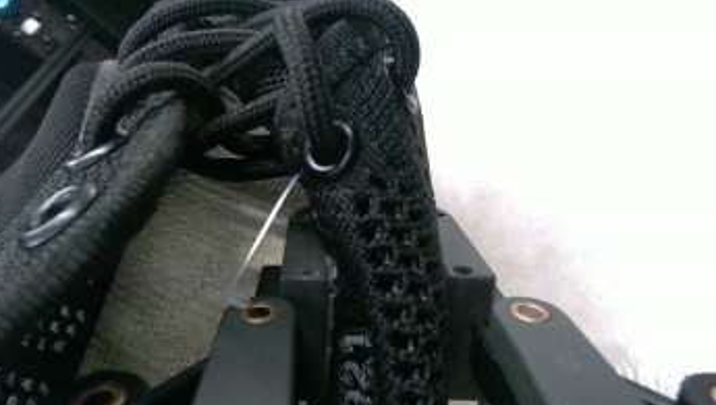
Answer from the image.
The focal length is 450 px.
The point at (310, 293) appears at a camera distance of 8.0 cm.
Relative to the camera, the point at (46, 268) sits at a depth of 6.1 cm.
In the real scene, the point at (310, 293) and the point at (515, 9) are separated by 58.3 cm, point to point.
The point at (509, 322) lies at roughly 7.7 cm from the camera.
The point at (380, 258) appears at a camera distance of 8.1 cm.
